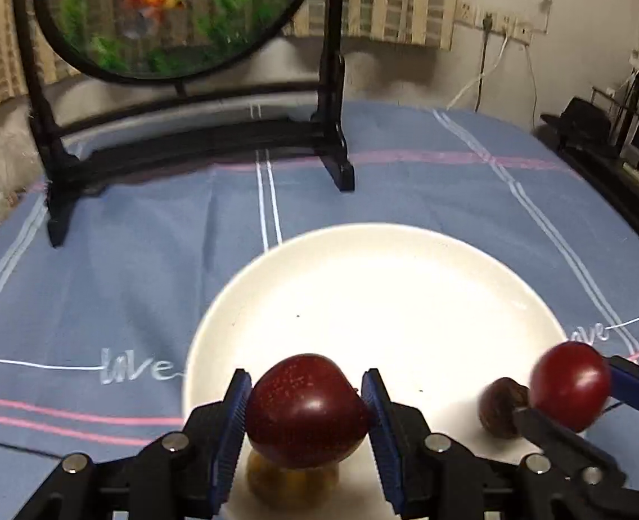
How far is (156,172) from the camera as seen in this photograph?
0.39 metres

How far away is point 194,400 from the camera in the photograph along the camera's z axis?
166mm

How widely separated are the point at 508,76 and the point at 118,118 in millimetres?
1220

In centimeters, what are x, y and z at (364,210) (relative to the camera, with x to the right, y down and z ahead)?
(4.6, -5.1, 35.1)

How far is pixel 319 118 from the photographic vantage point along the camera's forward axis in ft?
1.31

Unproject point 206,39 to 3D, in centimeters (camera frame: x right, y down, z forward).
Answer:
(-11.3, -23.2, 29.3)

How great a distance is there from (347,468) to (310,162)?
0.35m

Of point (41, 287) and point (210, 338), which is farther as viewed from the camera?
point (41, 287)

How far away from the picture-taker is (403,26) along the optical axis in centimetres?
74.1

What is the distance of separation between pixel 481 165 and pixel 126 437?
18.92 inches

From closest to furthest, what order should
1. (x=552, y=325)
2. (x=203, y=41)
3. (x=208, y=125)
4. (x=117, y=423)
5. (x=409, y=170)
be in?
(x=117, y=423) → (x=552, y=325) → (x=203, y=41) → (x=208, y=125) → (x=409, y=170)

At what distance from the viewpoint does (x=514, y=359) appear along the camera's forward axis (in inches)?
8.56

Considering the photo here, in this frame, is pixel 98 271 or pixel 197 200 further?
pixel 197 200

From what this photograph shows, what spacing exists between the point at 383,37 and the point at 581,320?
2.596 feet

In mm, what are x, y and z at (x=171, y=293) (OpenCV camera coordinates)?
(-114, 25, 249)

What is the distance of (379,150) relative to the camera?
1.433 ft

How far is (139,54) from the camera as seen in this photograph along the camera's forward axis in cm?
27.8

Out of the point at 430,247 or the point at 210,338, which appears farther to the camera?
the point at 430,247

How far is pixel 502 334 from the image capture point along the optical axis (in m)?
0.23

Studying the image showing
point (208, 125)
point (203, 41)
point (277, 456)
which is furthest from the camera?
point (208, 125)

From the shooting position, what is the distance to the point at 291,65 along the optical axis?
0.89 metres

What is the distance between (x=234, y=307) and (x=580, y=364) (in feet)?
0.64

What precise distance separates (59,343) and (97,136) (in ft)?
1.36
